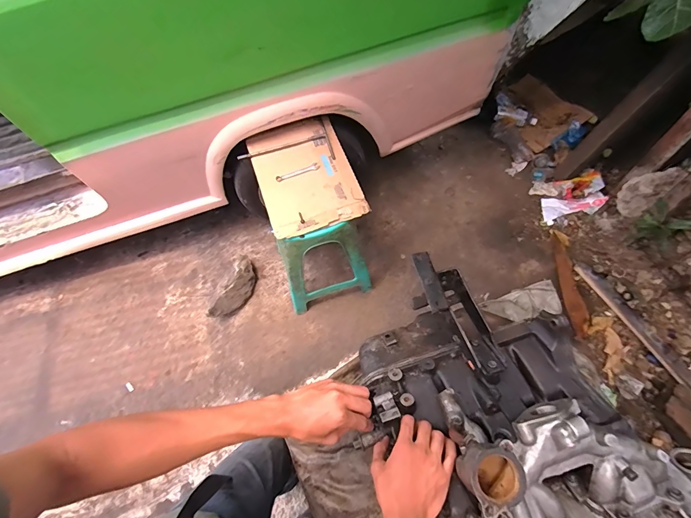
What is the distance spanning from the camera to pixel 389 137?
129.7 centimetres

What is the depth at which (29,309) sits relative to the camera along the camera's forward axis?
1413 mm

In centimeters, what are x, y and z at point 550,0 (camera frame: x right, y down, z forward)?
(79.7, -100.5, 137.2)

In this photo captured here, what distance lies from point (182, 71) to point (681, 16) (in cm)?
131.4

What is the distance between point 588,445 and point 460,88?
1101 mm

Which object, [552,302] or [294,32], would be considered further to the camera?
[294,32]

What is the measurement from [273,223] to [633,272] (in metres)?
1.288

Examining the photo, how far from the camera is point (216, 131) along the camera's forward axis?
103.5cm

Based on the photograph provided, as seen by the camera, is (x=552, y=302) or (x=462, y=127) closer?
(x=552, y=302)

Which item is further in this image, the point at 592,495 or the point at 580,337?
the point at 580,337

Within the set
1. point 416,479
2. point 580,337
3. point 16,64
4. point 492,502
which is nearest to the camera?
point 492,502

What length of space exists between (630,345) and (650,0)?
3.407ft

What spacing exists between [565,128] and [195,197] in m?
1.648

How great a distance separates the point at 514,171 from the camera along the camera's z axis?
5.227 ft

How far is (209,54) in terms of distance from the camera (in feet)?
2.879

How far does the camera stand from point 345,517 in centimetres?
65.8

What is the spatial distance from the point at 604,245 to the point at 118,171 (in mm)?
1727

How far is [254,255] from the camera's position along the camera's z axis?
1496 millimetres

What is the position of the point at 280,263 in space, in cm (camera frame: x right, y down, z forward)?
(-27.4, 2.1, 148.0)

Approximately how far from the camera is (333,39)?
3.083 feet

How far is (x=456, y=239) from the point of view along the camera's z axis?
4.903 ft

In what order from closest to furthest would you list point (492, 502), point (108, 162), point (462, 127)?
point (492, 502)
point (108, 162)
point (462, 127)

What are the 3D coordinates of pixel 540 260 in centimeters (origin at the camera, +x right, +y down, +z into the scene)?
(76.8, 0.5, 138.9)
